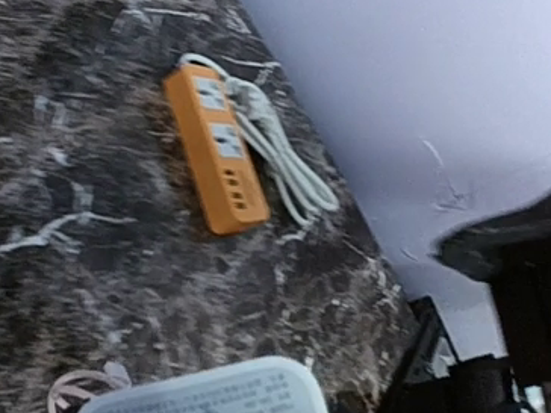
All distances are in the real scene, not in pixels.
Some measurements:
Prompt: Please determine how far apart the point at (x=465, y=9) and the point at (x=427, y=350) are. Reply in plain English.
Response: approx 45.5 cm

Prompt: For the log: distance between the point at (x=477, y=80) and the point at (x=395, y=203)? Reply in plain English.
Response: Close to 21.0 cm.

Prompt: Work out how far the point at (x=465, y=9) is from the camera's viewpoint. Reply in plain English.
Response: Approximately 61.4 cm.

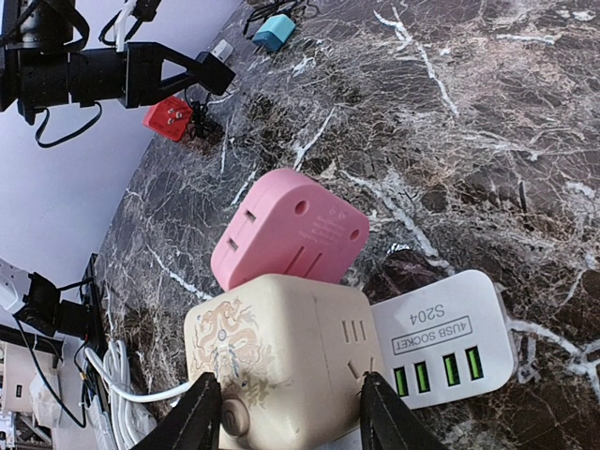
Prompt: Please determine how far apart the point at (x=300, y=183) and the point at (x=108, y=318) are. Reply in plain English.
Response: approx 47.8 cm

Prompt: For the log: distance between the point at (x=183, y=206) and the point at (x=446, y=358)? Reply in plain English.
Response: Close to 33.5 cm.

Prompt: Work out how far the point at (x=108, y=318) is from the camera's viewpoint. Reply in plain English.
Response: Approximately 44.9 cm.

